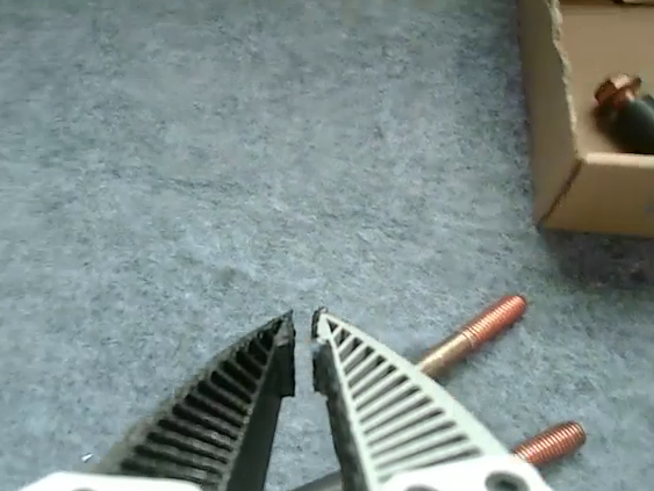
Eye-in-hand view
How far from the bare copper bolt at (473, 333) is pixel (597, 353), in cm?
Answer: That's roughly 4.9 cm.
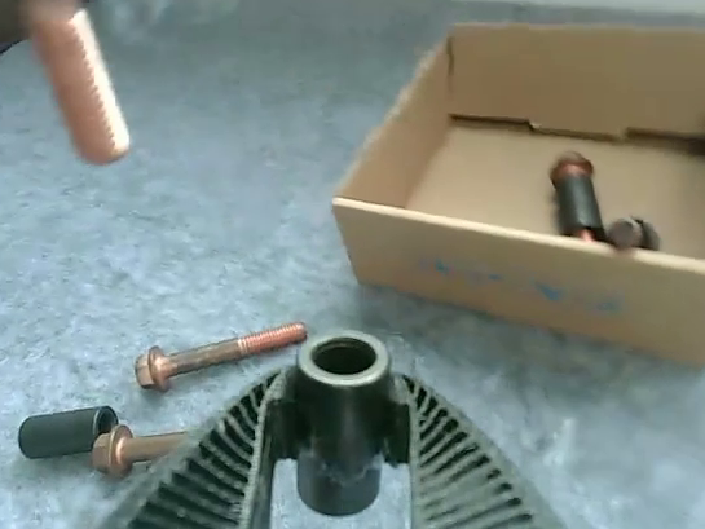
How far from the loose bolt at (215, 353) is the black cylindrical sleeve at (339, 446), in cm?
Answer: That's roughly 15.6 cm.
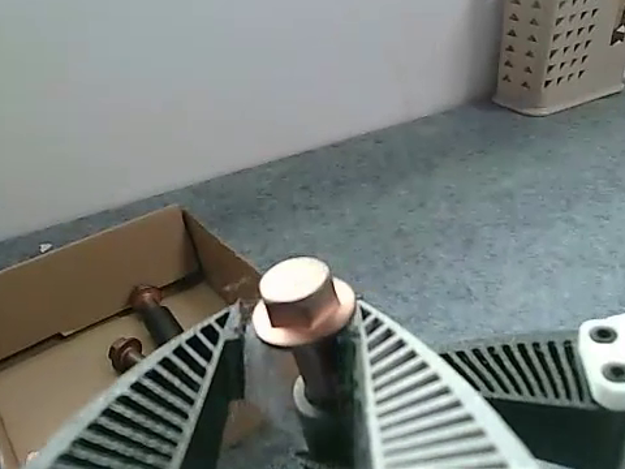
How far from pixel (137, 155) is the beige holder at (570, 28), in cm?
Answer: That's roughly 43.6 cm.
